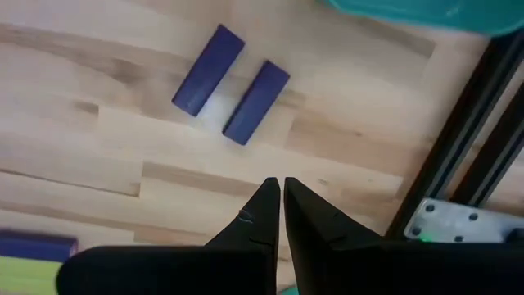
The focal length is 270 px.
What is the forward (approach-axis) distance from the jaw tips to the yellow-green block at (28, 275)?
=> 0.120 m
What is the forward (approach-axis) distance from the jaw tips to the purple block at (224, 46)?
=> 0.130 m
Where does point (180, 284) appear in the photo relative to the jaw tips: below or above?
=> below
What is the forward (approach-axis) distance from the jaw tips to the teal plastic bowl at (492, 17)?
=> 0.119 m
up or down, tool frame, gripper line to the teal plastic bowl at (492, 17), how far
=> up: 0.076 m
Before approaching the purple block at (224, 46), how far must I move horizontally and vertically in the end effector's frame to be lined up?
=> left: 0.039 m, up: 0.056 m
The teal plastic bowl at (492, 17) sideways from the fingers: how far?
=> right: 0.160 m
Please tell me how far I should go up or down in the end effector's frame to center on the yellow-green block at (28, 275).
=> down: 0.174 m
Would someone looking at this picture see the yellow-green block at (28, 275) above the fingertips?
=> no
